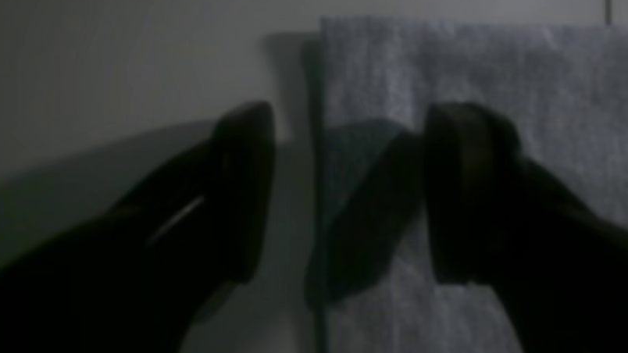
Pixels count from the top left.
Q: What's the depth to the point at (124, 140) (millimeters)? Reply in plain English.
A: Along the camera's viewing axis, the point at (124, 140) is 128 millimeters out.
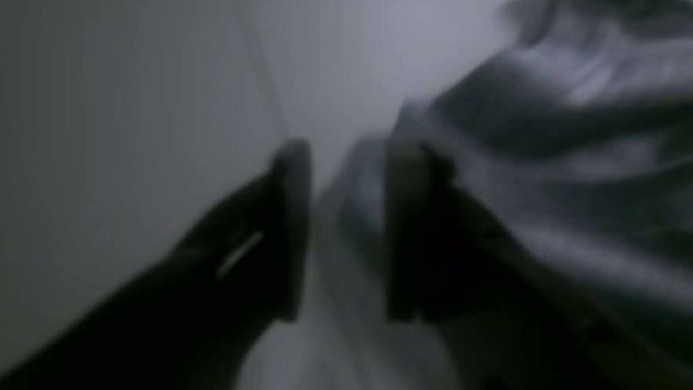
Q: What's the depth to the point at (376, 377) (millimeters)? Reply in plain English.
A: Along the camera's viewing axis, the point at (376, 377) is 177 millimeters out.
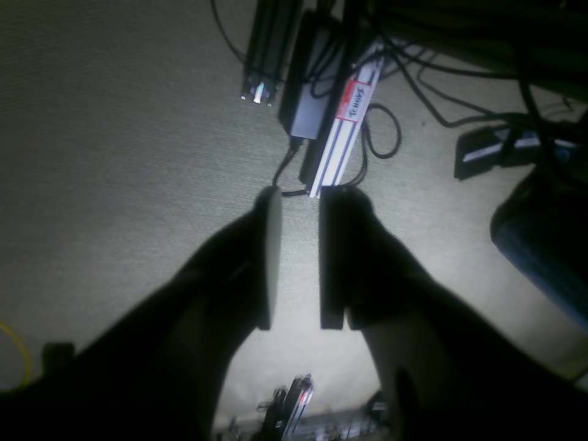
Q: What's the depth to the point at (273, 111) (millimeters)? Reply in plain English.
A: Along the camera's viewing axis, the point at (273, 111) is 684 millimeters out.
